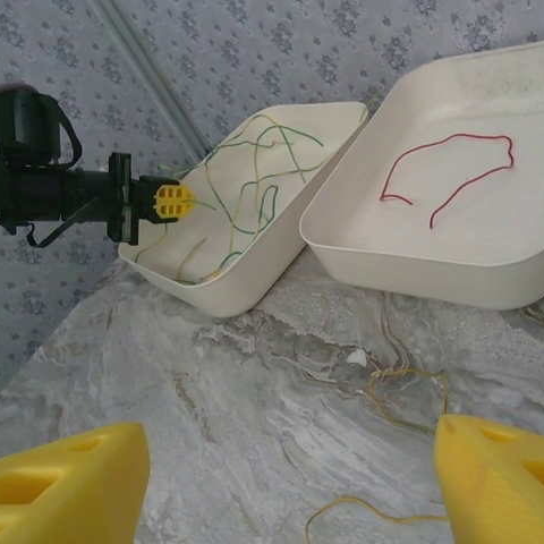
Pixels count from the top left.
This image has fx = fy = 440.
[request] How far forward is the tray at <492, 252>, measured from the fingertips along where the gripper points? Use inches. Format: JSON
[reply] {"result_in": 13.3}
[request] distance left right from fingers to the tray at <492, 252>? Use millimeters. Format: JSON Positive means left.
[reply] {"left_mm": -207}
